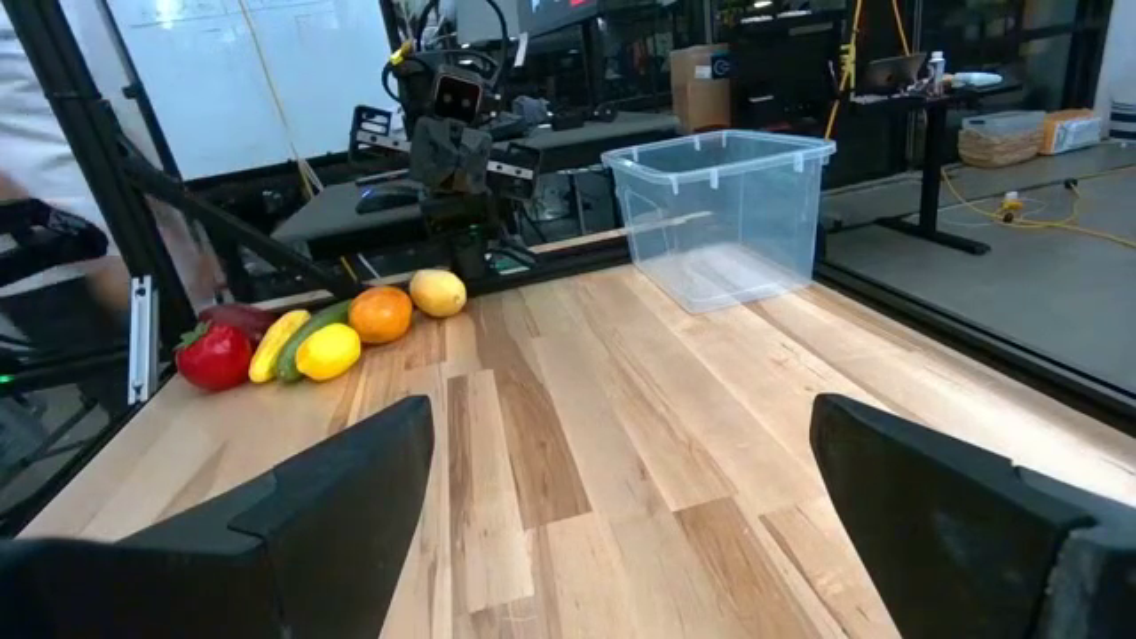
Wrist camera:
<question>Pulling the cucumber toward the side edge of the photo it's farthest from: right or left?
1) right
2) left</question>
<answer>1</answer>
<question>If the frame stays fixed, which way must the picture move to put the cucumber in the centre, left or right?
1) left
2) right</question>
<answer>2</answer>
